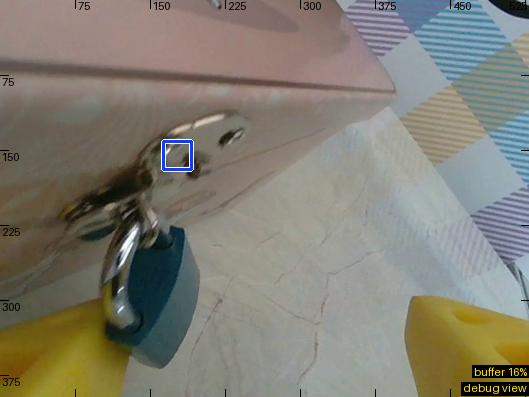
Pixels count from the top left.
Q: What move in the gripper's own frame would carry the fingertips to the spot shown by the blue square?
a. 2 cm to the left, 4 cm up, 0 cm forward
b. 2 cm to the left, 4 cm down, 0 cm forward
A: a
